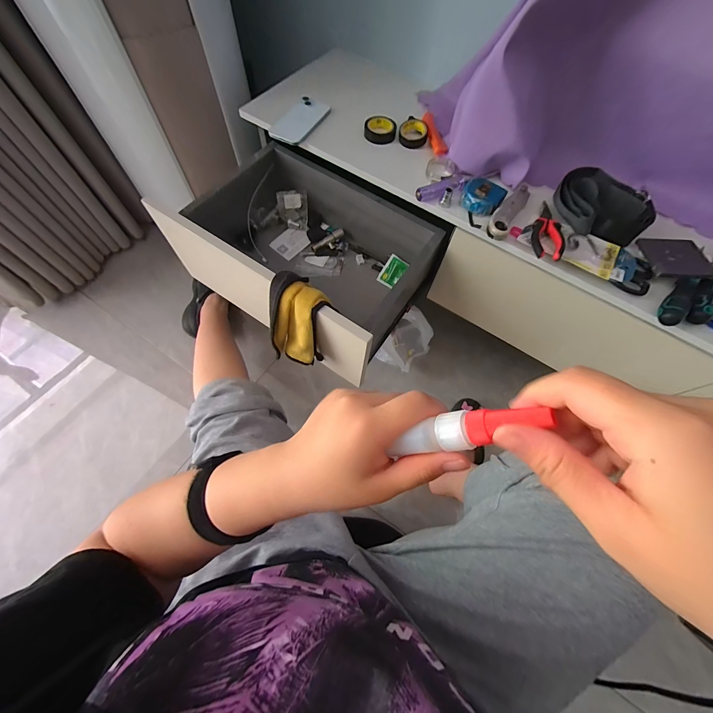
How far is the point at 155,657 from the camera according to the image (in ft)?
0.550

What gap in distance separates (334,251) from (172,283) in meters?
0.558

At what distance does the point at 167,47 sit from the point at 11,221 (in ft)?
1.934

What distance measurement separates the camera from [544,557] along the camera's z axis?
0.346 metres

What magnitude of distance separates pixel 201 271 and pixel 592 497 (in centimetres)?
118.1

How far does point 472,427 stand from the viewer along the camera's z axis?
0.164m

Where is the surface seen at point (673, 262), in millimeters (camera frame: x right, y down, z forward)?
(504, -150, 495)

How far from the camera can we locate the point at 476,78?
1.596 ft

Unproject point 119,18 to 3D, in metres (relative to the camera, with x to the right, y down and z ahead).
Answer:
(-0.404, -0.575, 0.529)

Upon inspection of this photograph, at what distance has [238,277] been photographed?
1.189 meters

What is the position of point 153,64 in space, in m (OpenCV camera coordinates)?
(-0.402, -0.578, 0.615)

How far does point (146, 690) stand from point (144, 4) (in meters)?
0.952

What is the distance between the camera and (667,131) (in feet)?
1.664

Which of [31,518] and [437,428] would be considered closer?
[437,428]

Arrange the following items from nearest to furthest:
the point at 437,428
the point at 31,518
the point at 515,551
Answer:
the point at 437,428
the point at 515,551
the point at 31,518

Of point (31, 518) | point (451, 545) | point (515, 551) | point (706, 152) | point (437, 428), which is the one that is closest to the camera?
point (437, 428)

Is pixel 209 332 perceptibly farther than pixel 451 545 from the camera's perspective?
Yes

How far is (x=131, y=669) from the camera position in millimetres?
161

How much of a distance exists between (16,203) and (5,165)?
0.088 metres

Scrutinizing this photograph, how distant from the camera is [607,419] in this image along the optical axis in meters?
0.115

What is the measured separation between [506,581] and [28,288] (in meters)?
1.294

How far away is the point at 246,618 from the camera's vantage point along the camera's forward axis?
19.6 centimetres

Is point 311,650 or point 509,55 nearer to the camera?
point 311,650
